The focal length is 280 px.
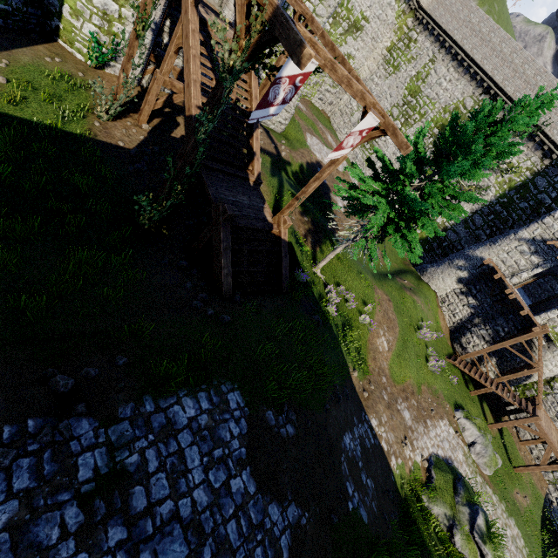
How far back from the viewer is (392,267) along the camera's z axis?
25.5 m

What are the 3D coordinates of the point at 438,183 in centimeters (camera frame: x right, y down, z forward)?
(748, -446, 1305)

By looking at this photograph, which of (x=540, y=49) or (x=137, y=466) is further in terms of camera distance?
(x=540, y=49)

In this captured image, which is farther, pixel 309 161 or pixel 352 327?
pixel 309 161

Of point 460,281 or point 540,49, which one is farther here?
point 540,49

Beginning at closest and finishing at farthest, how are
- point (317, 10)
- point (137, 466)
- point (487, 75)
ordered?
point (137, 466) < point (317, 10) < point (487, 75)

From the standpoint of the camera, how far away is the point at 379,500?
948 centimetres

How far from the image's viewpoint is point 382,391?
567 inches

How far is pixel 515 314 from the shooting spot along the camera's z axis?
74.6 feet

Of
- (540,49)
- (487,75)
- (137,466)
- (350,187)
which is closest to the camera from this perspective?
(137,466)

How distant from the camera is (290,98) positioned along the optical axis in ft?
24.1

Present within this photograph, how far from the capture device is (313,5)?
17.8 m

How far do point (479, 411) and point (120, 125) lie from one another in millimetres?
29235

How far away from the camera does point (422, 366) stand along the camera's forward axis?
1891 cm

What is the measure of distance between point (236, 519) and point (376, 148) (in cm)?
1386

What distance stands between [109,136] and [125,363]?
1059 centimetres

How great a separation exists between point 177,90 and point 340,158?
26.4ft

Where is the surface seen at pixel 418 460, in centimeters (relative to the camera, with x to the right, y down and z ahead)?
(693, 900, 1381)

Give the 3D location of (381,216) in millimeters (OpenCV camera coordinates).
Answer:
(4134, -2515, 11258)

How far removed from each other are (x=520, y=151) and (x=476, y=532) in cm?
1593

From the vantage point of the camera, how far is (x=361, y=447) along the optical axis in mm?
10125

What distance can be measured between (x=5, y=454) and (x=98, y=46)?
16115 millimetres

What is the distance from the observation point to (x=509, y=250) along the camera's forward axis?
22578mm
